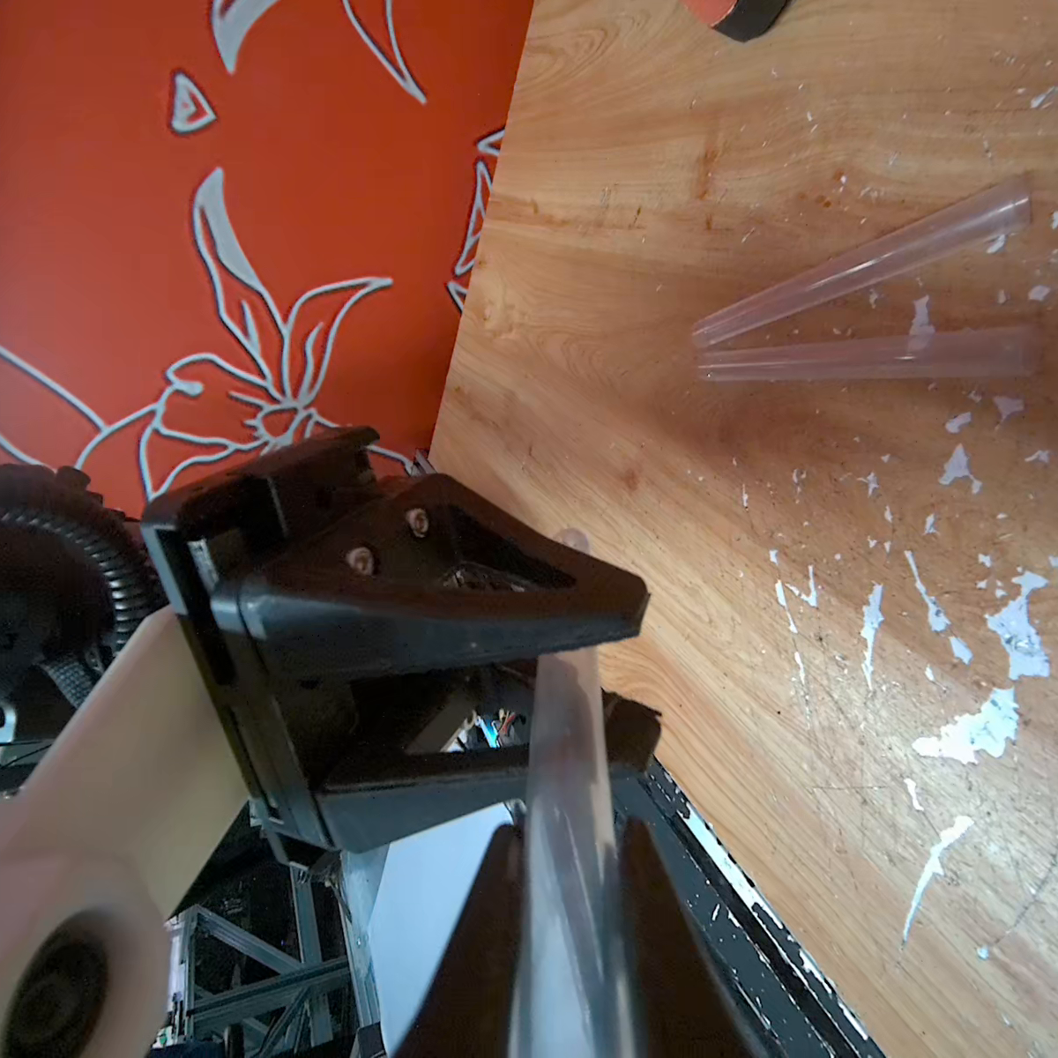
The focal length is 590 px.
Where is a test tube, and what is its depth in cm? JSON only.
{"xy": [988, 214], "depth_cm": 20.2}
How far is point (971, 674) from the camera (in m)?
0.202
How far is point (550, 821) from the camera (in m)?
0.080
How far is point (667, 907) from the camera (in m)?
0.075
